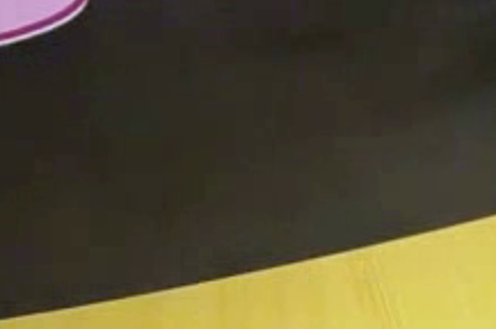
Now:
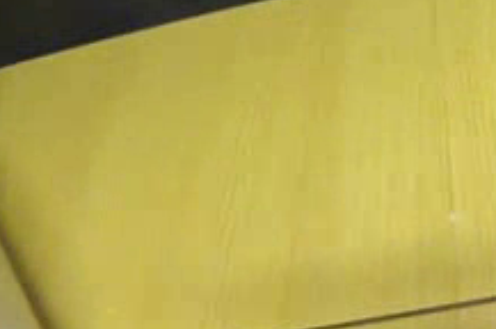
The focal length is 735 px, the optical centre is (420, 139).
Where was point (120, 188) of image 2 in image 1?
out of view
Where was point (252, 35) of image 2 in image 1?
[90, 326]
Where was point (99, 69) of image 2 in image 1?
out of view
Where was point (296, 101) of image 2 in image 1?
out of view
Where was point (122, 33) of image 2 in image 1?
out of view
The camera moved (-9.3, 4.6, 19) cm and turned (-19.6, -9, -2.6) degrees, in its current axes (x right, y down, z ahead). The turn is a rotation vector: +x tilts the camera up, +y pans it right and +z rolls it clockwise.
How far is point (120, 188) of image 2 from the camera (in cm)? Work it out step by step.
Match in image 1: out of view, so can't triangulate
Depth ~ 42.5 cm
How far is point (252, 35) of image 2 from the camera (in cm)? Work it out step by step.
Match in image 1: (90, 326)
Lens distortion: too large to triangulate
Depth ~ 52.3 cm
